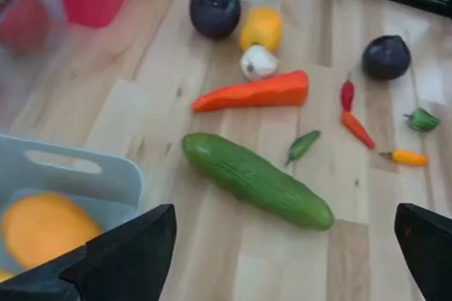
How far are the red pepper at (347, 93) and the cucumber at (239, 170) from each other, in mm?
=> 207 millimeters
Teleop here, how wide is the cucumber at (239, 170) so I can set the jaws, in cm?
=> 4 centimeters
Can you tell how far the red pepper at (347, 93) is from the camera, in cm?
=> 42 centimeters
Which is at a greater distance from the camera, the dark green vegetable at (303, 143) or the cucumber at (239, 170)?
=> The dark green vegetable
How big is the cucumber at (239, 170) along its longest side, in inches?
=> 6 inches
